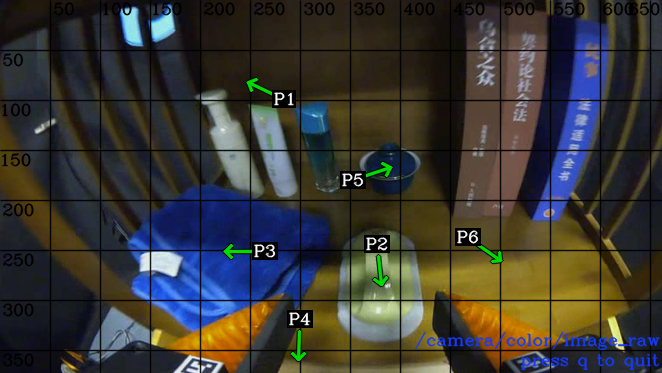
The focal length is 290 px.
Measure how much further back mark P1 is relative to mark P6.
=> Looks like 161 mm.
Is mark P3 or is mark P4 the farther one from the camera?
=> Mark P3 lies farther out.
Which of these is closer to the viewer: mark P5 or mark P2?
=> Mark P2, I think.
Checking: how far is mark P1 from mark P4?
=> I'd say 423 mm.
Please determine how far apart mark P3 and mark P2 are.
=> Roughly 144 mm in a straight line.
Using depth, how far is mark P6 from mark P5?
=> Roughly 179 mm in a straight line.
